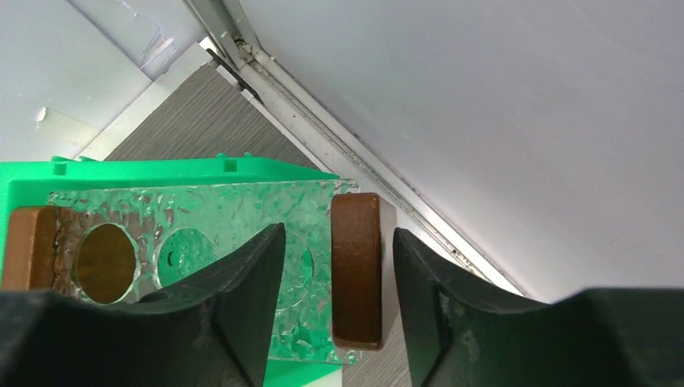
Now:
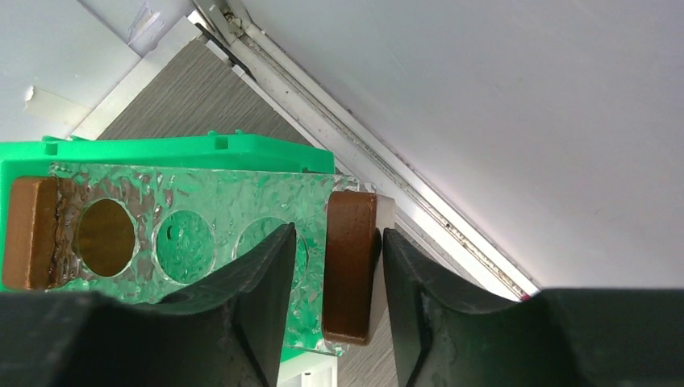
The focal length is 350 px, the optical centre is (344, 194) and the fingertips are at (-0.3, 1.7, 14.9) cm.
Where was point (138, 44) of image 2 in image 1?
[150, 68]
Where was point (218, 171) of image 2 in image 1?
[218, 186]
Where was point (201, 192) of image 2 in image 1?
[202, 208]
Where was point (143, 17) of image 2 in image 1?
[157, 42]
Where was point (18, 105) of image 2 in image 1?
[29, 125]
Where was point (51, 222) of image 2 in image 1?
[49, 251]
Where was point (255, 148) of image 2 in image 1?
[264, 171]
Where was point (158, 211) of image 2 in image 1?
[159, 232]
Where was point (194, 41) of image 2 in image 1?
[205, 66]
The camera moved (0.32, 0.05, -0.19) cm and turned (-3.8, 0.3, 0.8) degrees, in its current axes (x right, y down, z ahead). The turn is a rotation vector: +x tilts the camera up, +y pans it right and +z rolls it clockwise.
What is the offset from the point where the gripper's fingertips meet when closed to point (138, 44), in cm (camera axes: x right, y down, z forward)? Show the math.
Same point in image 1: (150, 68)
Lens distortion: small
Without the rotation = (150, 68) rotated by (3.8, -0.3, -0.8) degrees = (140, 44)
Shift in x = 140 - 138 = 2 px, too small to triangulate
Depth ≈ 26.4 cm
Right of the camera ≈ -15.7 cm
Down from the camera ≈ -11.5 cm
Offset = (right, down, depth) - fingertips = (-15.7, -11.5, 26.4) - (-0.3, 1.7, 14.9) = (-15.4, -13.2, 11.5) cm
Is that point where the fingertips would close? no
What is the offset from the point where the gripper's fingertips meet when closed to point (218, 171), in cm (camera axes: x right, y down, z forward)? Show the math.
Same point in image 1: (218, 186)
Lens distortion: small
Without the rotation = (218, 186) rotated by (3.8, -0.3, -0.8) degrees = (215, 164)
Shift in y = 164 - 171 = -7 px, too small to triangulate
Depth ≈ 16.0 cm
Right of the camera = (x - centre x) · depth / focal length = (218 - 344) · 16.0 / 350 = -5.8 cm
Down from the camera = (y - centre y) · depth / focal length = (171 - 194) · 16.0 / 350 = -1.1 cm
Offset = (right, down, depth) - fingertips = (-5.8, -1.1, 16.0) - (-0.3, 1.7, 14.9) = (-5.5, -2.8, 1.1) cm
Is that point where the fingertips would close? no
